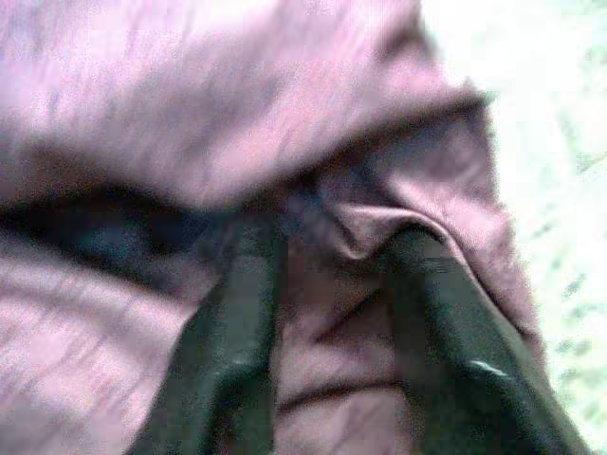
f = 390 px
Q: Could you estimate how far the surface at (382, 23) is from the camera (centimetres)? Return JSON.
A: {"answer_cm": 8.2}
Q: Given the surface at (330, 323) and the surface at (110, 130), return the one farther from the camera. Return JSON.
A: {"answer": "surface at (330, 323)"}
Q: Is the separation between the blanket @ (191, 85) and the camera under 18 cm? Return JSON.
A: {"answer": true}
Q: Report the depth value at the surface at (415, 179). (Unit: centimetres) Return JSON.
A: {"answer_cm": 9.3}
Q: Can you tell how far the surface at (442, 149) is from the camera (centimetres)? Return JSON.
A: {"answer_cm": 9.6}
Q: I want to know how far the surface at (312, 309) is from the camera. (Unit: centimetres) Return JSON.
A: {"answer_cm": 10.0}
